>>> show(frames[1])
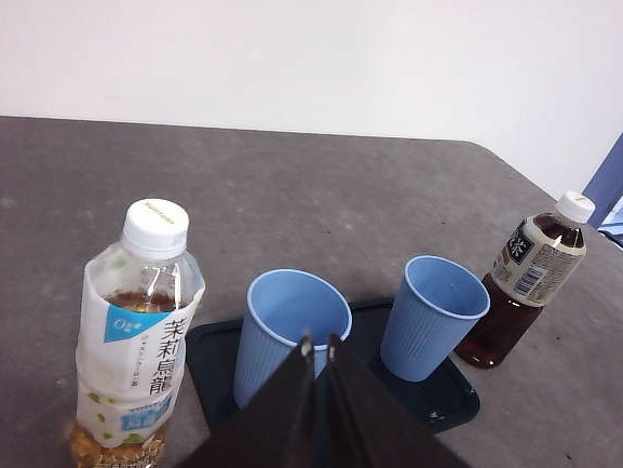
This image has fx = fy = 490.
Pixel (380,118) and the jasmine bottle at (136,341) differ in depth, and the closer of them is the jasmine bottle at (136,341).
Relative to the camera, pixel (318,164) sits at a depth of 83.8 cm.
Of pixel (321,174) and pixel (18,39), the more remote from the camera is pixel (321,174).
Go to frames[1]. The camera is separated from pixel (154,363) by 27.4 cm.
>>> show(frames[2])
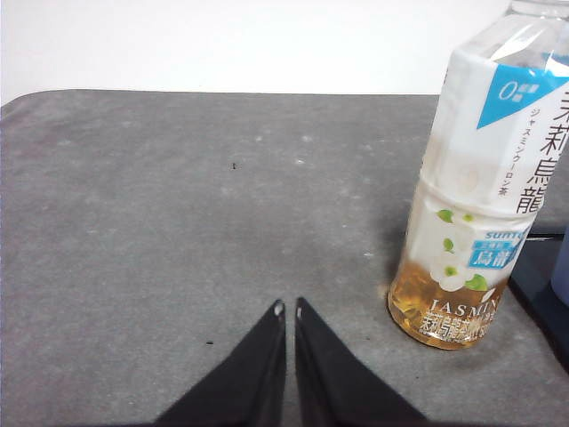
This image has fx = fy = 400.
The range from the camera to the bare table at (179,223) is 36.4 cm.
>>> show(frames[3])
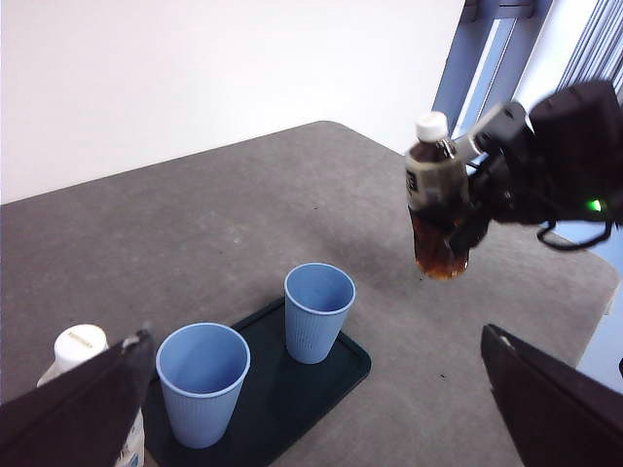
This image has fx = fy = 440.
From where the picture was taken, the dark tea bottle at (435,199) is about 48.8 cm away.
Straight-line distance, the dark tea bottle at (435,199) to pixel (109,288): 44.7 cm.
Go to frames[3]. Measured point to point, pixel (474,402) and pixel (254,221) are 45.5 cm apart.
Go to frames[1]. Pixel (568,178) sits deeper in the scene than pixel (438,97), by 50.9 cm.
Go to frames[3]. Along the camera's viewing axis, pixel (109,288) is 60.8 cm out.
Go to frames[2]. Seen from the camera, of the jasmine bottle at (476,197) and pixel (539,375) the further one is pixel (539,375).
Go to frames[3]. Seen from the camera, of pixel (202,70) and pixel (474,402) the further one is pixel (202,70).
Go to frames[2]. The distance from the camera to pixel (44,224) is 35.7 cm.
